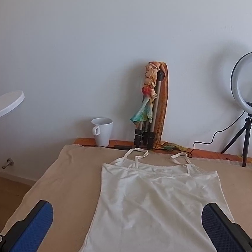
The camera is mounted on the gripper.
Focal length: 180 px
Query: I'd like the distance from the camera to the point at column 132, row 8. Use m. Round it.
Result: It's roughly 0.57 meters from the lens.
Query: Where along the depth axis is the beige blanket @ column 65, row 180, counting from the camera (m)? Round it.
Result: Roughly 0.47 meters from the viewpoint.
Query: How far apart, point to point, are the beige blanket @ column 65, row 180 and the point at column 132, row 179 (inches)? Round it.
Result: It comes to 7 inches.
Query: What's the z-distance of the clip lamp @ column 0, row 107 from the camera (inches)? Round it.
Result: It's about 10 inches away.
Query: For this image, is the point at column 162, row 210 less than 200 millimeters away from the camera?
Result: no
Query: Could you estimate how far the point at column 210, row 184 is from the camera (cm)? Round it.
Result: About 47 centimeters from the camera.
